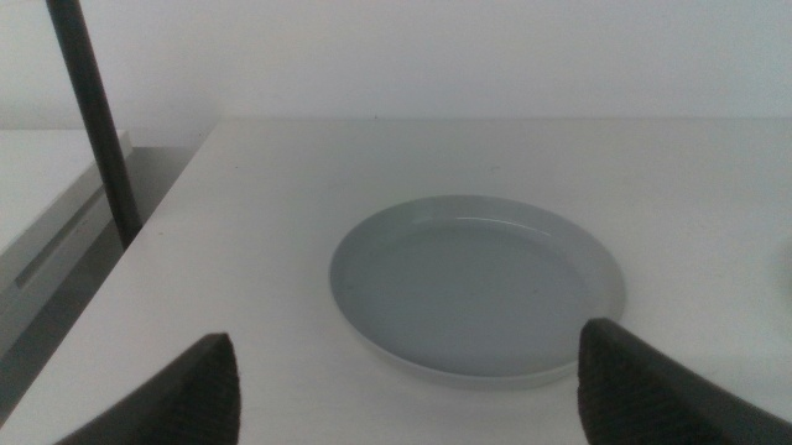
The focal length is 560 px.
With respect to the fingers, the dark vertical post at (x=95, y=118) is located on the left.
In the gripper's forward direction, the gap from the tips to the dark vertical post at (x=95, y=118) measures 11.4 in.
